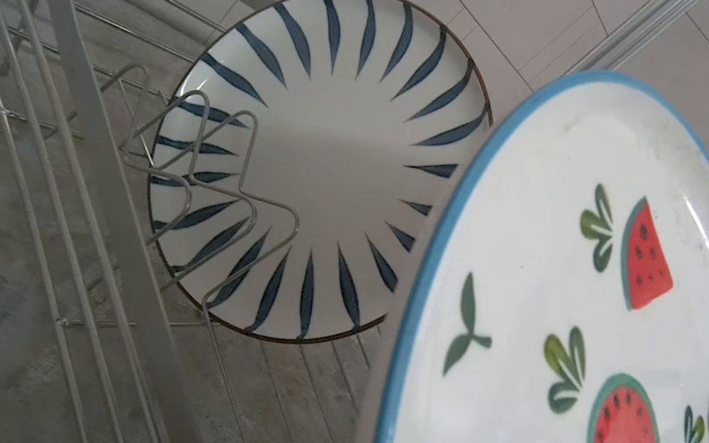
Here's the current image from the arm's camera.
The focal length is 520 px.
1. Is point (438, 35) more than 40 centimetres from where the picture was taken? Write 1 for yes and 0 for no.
0
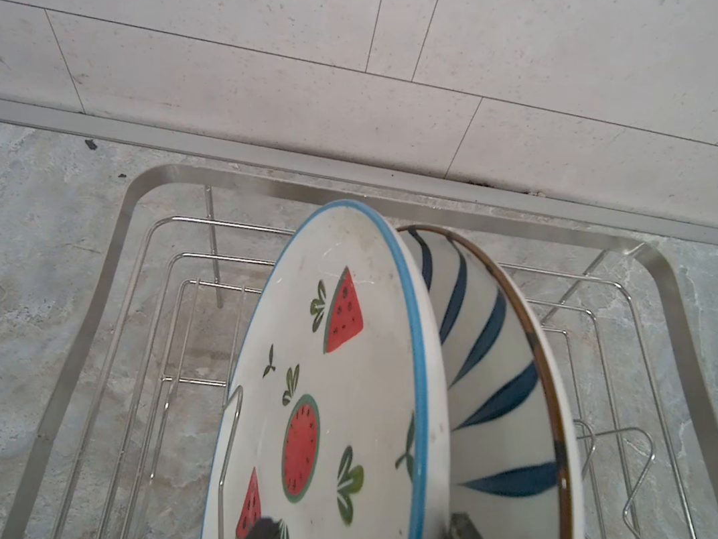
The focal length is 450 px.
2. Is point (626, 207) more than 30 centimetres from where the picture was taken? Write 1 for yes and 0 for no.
1
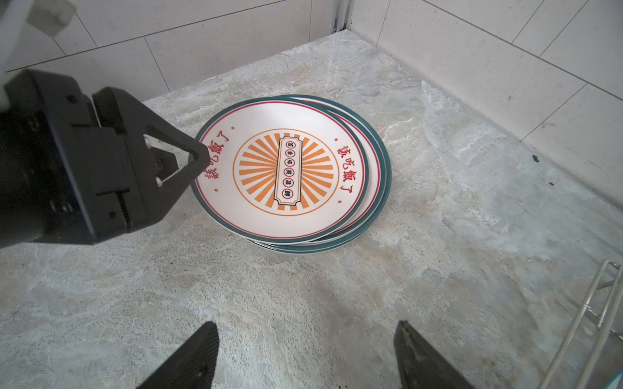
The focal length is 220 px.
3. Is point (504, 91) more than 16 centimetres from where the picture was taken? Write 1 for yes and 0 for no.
1
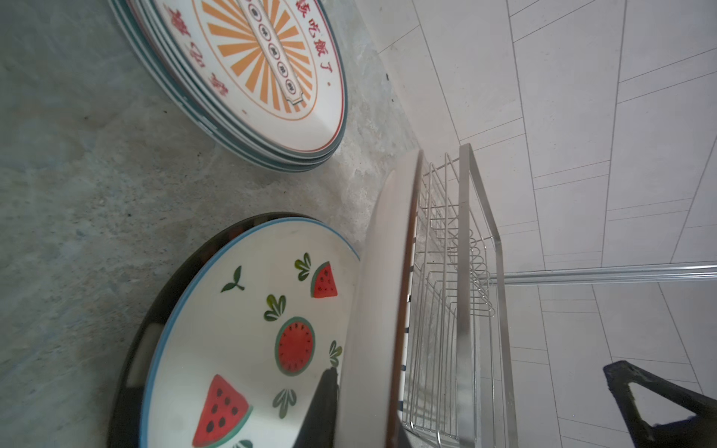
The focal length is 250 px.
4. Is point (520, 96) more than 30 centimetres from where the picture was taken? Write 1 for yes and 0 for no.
1
